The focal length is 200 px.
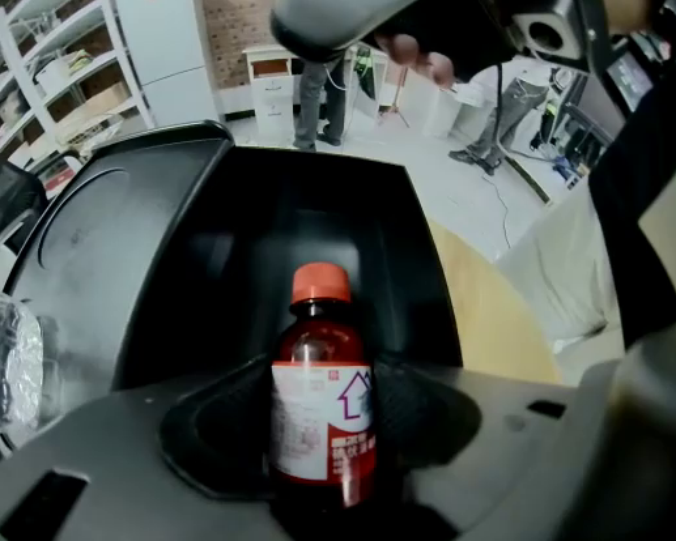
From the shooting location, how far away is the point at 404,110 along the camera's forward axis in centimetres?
200.1

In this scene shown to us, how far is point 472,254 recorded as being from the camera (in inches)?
6.99

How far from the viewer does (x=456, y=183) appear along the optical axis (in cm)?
153.2

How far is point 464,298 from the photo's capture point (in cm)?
15.7

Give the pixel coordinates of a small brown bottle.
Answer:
[322,395]

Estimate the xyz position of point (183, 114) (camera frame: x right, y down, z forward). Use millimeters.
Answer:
(-1211, -1259, 1021)

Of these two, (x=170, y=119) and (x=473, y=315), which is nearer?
(x=473, y=315)

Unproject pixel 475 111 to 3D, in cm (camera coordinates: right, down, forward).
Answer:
(180.1, -194.2, 181.9)

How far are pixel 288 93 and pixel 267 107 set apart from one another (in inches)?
7.92

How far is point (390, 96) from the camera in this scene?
6.428ft

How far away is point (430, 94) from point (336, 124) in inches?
48.98

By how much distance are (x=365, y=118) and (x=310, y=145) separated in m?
0.862

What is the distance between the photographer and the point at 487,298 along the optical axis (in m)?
0.161

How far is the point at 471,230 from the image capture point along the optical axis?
1.299 meters

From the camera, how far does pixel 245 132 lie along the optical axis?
148.4cm

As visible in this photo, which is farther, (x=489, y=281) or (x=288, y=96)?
(x=288, y=96)

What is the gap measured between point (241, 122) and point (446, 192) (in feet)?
6.845

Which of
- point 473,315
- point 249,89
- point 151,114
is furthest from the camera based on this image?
point 249,89
